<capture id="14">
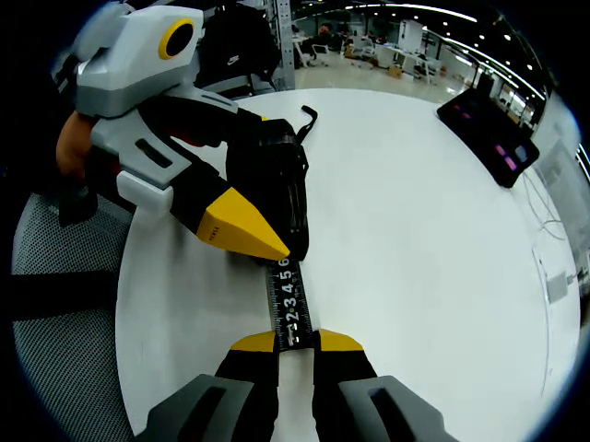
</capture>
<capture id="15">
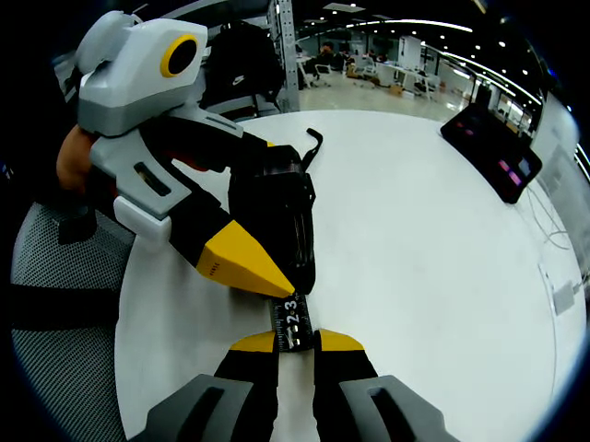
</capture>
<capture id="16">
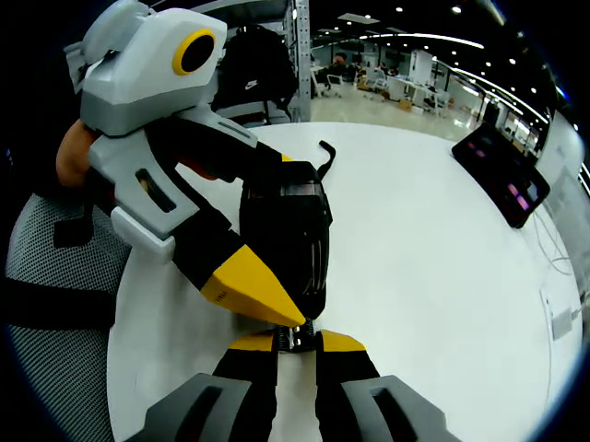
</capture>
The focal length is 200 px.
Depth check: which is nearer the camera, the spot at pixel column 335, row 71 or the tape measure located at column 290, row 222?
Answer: tape measure located at column 290, row 222
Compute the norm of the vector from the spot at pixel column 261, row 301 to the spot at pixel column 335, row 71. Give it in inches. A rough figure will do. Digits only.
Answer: 179
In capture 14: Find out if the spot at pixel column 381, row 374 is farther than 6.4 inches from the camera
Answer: nope
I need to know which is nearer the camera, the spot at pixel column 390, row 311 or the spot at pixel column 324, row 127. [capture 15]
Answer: spot at pixel column 390, row 311
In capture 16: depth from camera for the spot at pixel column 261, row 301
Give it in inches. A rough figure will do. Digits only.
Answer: 3
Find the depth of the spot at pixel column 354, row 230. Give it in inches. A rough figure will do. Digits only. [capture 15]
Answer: 7
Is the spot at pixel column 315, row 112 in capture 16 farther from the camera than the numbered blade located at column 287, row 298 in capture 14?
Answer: yep
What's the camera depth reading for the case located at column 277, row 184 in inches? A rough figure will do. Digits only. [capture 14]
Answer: 4
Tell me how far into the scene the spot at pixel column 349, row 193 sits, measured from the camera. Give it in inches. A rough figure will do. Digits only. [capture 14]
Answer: 7
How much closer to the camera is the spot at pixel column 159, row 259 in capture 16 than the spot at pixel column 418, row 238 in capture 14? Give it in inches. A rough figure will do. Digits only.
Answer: 3
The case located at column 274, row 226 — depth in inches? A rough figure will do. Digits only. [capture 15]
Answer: 4
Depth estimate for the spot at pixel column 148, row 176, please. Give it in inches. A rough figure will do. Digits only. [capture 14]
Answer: 3
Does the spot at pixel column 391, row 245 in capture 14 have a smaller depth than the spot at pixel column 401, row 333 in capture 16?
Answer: nope
